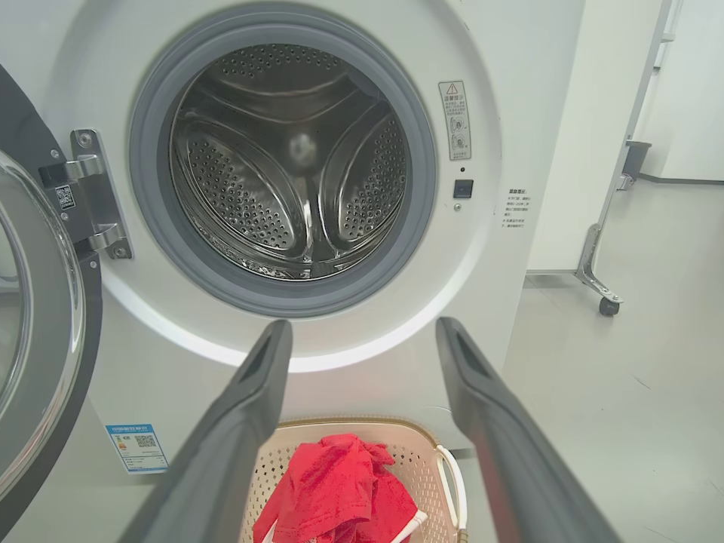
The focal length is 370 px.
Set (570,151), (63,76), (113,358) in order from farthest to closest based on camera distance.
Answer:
1. (570,151)
2. (113,358)
3. (63,76)

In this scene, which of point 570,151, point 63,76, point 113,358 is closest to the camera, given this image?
point 63,76

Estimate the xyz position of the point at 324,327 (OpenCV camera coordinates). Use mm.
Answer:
(-52, 79, 504)

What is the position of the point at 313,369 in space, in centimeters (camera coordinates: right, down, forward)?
(-7.1, 14.3, 52.6)

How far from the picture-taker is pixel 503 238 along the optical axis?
0.464 meters

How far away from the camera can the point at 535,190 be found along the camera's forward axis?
442 mm

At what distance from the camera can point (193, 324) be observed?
18.80 inches

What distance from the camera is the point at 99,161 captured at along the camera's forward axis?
0.382 m

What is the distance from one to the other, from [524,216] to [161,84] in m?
0.424

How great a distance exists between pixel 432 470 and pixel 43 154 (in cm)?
57.2

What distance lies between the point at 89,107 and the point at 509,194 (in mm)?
463

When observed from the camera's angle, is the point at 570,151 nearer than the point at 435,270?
No

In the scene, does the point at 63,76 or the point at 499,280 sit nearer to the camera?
the point at 63,76

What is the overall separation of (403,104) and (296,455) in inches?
17.17

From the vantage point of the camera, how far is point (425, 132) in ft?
1.358

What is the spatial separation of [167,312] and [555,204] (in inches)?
45.56

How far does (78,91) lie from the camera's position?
35.6 centimetres

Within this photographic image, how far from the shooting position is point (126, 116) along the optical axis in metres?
0.373

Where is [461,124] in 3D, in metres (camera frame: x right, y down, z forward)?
(0.111, -0.163, 0.414)

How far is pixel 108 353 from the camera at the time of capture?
0.468 meters

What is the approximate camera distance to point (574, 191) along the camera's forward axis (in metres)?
1.168

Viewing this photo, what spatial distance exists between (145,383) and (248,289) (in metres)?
0.197

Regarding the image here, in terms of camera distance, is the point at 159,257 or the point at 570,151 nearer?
the point at 159,257
